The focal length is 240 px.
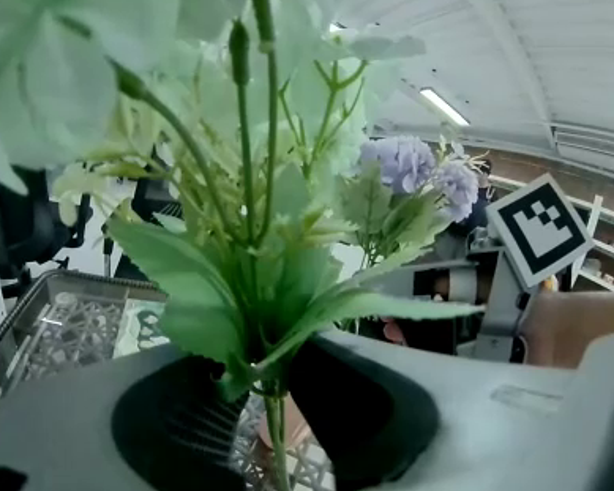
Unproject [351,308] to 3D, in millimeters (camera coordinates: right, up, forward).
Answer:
(16, -23, 87)

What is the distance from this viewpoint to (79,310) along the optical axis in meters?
0.283

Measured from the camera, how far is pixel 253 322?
3.60 inches

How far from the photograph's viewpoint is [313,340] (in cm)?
8.9

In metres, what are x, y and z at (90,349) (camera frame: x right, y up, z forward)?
(-0.293, -0.161, 0.242)

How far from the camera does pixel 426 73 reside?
2.740 meters

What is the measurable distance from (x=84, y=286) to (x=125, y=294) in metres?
0.084

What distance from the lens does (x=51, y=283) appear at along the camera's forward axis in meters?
0.283

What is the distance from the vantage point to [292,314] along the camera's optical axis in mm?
93

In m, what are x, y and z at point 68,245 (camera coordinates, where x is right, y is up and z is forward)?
(-0.924, -0.030, 0.656)

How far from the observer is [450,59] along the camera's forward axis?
2257mm

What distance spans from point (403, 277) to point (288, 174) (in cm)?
14.6

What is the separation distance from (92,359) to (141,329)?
84 mm

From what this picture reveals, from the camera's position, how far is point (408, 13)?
173.7 centimetres

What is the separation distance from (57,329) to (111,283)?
0.455 ft

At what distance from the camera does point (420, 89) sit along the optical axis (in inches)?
125.92

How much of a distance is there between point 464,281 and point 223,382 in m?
0.186
